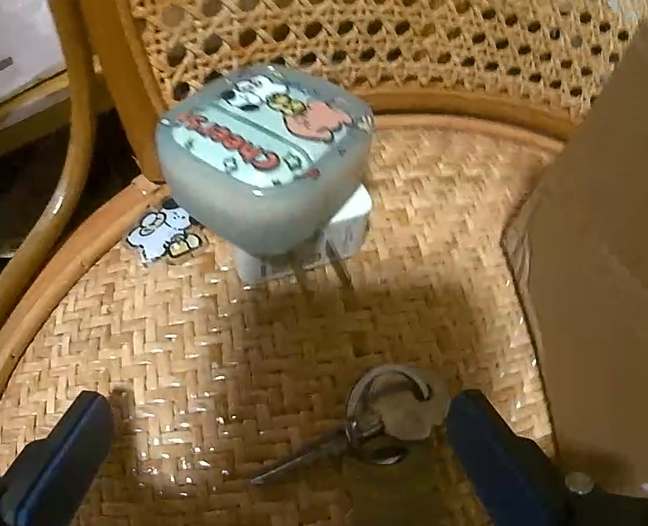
[request] Of the spot at pixel (614, 357) and the spot at pixel (198, 332), which is a longer way from the camera?
[reply] The spot at pixel (198, 332).
[request] Ranking the spot at pixel (61, 235) and the spot at pixel (356, 108) by distance from the camera, which comes out farther?
[reply] The spot at pixel (61, 235).
[request] Distance of the spot at pixel (55, 289) from the lens? (in inches)
[reply] 5.3 inches.
[request] If you measured from the camera, would the spot at pixel (518, 522) or the spot at pixel (354, 405) be closer?
[reply] The spot at pixel (518, 522).
[request] Estimate the real-world distance between the spot at pixel (198, 332) and the spot at pixel (354, 405). (in inches)
[reply] 2.1 inches.
[request] Please determine how far apart the spot at pixel (61, 235) and the spot at pixel (55, 289) are. (in inches)
[reply] 0.9 inches.
